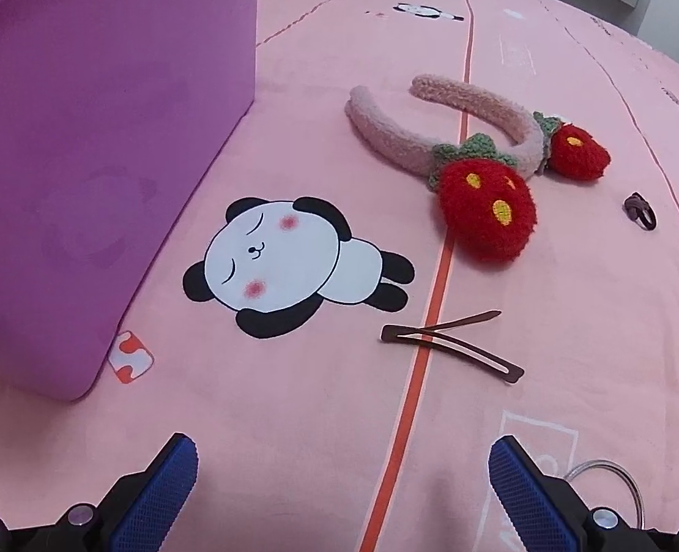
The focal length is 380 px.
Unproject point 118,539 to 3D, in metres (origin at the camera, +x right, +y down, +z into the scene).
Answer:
(-0.048, 0.053, 0.054)

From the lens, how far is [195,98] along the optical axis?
202 mm

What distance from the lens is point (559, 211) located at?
23.8 cm

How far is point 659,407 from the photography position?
0.154 m

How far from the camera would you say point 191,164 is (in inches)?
8.85

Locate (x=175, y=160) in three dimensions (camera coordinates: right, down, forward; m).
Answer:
(-0.097, -0.072, 0.204)

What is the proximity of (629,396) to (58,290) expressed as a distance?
0.292 m

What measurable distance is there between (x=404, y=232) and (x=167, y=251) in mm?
141

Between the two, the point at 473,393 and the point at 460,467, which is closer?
the point at 460,467

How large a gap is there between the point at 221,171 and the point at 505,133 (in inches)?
9.43

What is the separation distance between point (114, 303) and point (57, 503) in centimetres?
11.0

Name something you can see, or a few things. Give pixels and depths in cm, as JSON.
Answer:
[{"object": "pink bedsheet", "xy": [619, 303], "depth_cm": 19.4}]

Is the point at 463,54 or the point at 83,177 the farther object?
the point at 463,54

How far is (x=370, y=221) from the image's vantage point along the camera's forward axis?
0.725ft

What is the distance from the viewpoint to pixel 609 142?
0.318 m

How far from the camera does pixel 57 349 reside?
0.129m

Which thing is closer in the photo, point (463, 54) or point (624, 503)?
point (624, 503)

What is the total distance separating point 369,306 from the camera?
0.187 m
